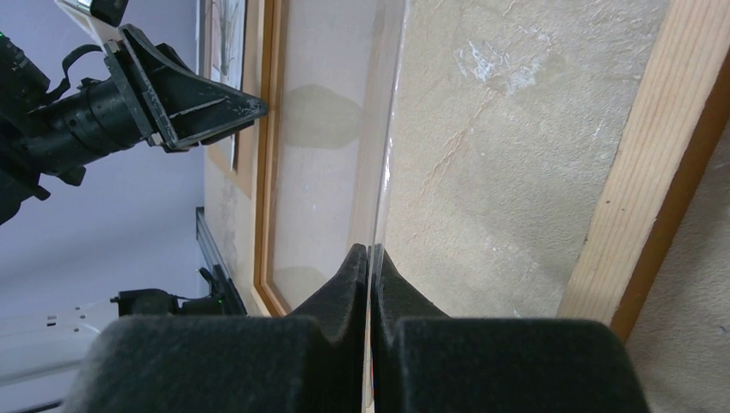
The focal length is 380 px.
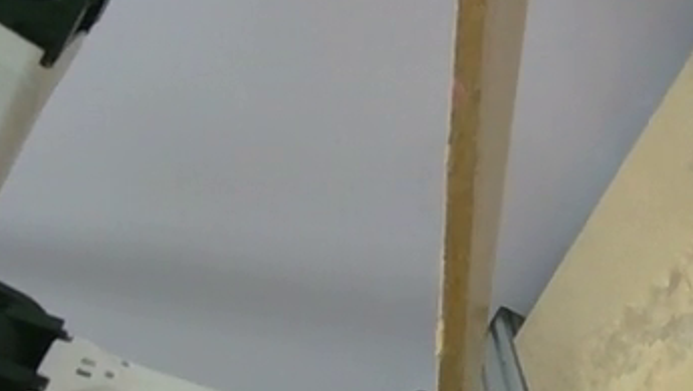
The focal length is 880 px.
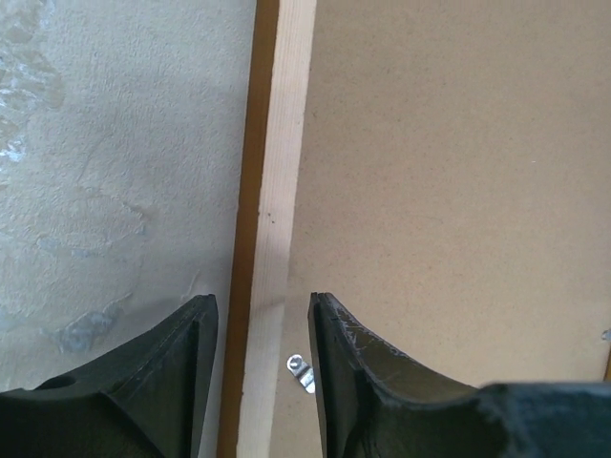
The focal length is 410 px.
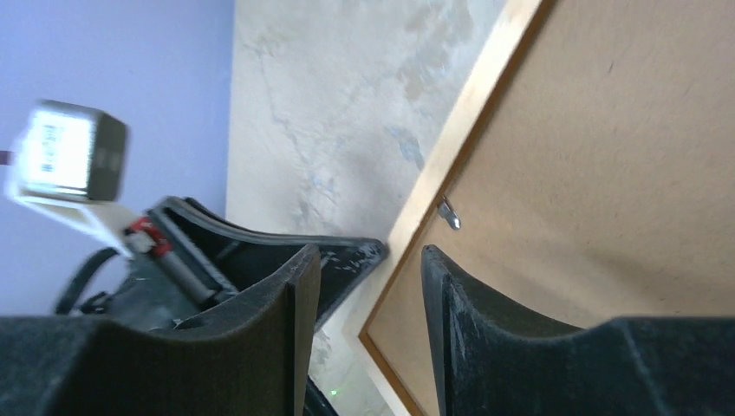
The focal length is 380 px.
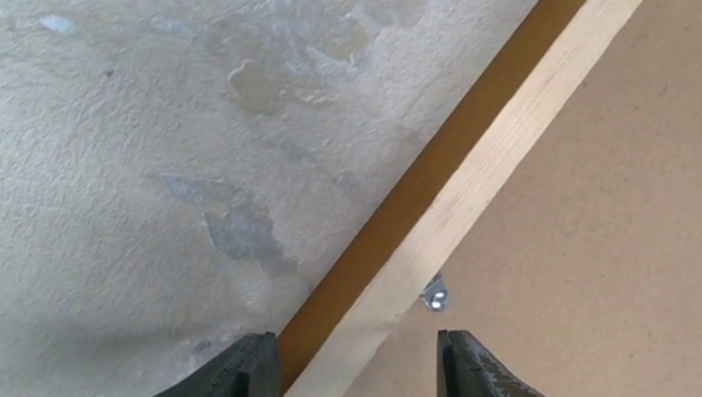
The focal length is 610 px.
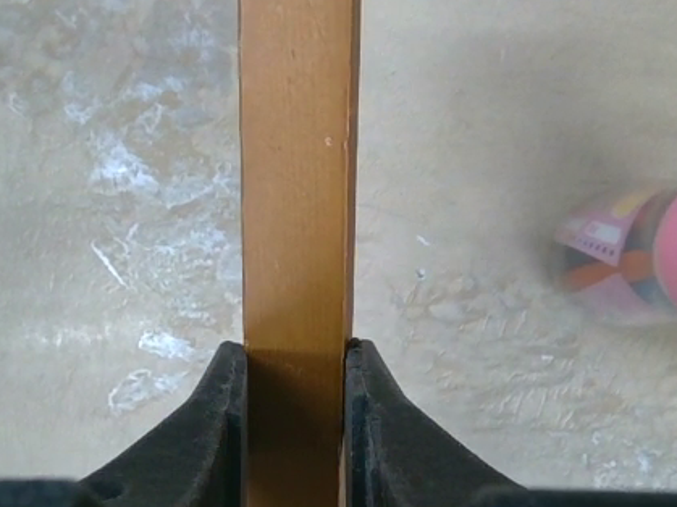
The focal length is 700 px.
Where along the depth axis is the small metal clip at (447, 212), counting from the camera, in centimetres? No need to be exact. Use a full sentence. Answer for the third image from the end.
In camera coordinates, the small metal clip at (447, 212) has a depth of 21 centimeters.
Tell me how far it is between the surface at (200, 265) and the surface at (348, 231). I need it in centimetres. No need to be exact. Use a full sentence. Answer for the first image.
The distance from the surface at (200, 265) to the surface at (348, 231) is 65 centimeters.
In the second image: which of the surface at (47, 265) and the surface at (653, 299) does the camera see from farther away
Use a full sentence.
Between the surface at (653, 299) and the surface at (47, 265), the one that lies farther from the camera is the surface at (47, 265).
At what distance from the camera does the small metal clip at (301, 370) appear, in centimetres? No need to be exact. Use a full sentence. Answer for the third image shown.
From the lens, the small metal clip at (301, 370) is about 18 centimeters away.
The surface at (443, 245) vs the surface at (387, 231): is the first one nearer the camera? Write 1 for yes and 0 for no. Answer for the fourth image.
1
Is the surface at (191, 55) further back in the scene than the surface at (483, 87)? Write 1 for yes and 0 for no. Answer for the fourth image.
1
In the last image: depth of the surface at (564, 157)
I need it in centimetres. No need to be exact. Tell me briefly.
The camera depth at the surface at (564, 157) is 28 centimeters.
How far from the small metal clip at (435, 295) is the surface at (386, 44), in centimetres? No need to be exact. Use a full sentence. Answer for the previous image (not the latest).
The distance from the surface at (386, 44) to the small metal clip at (435, 295) is 7 centimeters.
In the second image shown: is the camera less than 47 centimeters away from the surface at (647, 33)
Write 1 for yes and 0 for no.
0
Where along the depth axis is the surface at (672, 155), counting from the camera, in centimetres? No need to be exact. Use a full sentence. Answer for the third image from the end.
The surface at (672, 155) lies at roughly 13 centimeters from the camera.
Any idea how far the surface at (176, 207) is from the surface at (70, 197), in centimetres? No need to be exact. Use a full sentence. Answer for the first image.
The estimated distance from the surface at (70, 197) to the surface at (176, 207) is 17 centimeters.
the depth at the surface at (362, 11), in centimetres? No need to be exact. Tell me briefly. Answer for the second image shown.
The depth of the surface at (362, 11) is 74 centimeters.
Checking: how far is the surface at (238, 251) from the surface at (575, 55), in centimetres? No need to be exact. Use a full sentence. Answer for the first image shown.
The 3D distance between the surface at (238, 251) and the surface at (575, 55) comes to 50 centimeters.
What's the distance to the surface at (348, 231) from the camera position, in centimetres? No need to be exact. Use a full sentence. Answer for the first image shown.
Relative to the camera, the surface at (348, 231) sits at a depth of 26 centimeters.
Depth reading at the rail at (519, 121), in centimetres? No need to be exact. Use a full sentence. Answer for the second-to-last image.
Measured from the camera, the rail at (519, 121) is 16 centimeters away.
